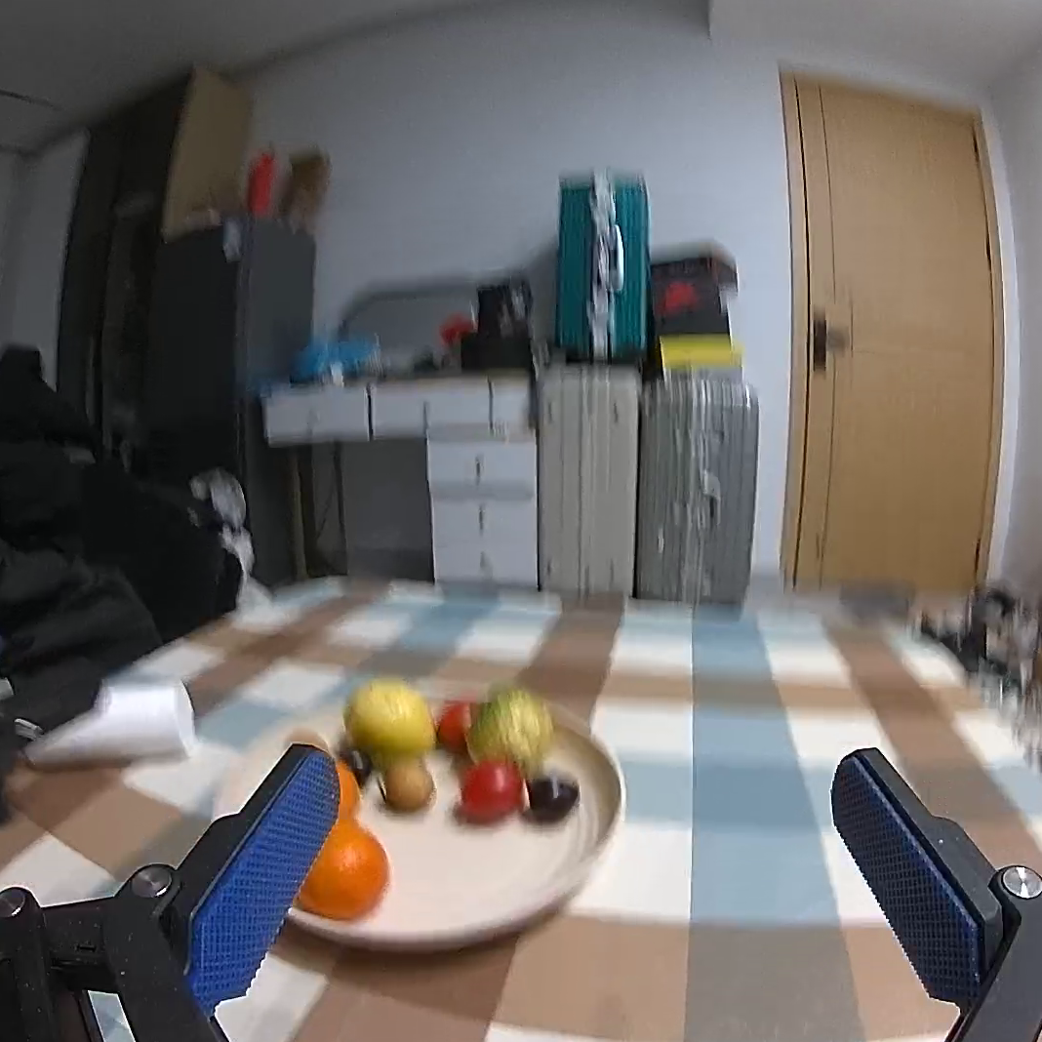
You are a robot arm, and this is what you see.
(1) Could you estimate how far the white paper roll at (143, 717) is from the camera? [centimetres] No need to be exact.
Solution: 28 cm
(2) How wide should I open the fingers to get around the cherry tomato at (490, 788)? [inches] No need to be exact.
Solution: 1 in
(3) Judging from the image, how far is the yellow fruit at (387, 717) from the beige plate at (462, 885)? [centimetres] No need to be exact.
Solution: 10 cm
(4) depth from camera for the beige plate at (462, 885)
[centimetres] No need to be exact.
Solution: 22 cm
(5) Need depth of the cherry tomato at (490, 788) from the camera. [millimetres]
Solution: 258 mm
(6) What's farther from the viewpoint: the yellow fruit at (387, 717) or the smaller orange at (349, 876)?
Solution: The yellow fruit
